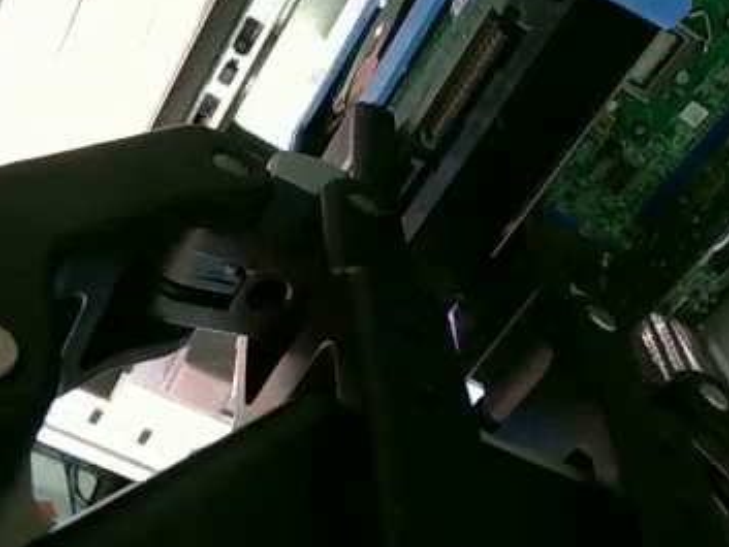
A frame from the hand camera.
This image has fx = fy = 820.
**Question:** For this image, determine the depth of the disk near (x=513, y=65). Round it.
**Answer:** 13 cm

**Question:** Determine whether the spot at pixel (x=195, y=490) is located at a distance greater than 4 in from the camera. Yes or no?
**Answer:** no

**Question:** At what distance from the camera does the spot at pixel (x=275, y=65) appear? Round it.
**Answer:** 30 cm

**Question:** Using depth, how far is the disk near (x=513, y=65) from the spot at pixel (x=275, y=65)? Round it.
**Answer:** 19 cm

